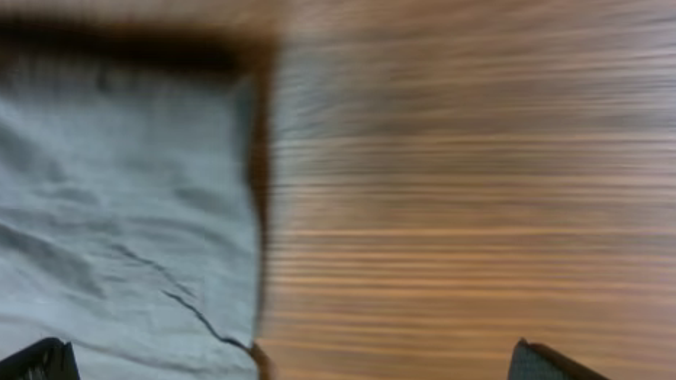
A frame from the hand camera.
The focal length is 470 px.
(1) What is the distance between the camera and point (229, 347)? Give it in metres. Answer in JSON.
Solution: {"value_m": 0.213}
(2) Which one is deeper in the image, point (382, 71) or point (290, 319)? Answer in JSON.
Solution: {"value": "point (290, 319)"}
(3) What's the depth of point (66, 174) in this frame? Give it in metres. Answer in JSON.
Solution: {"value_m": 0.137}
(4) which one is more distant point (608, 155) or point (47, 183)
Answer in JSON.
Solution: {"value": "point (47, 183)"}
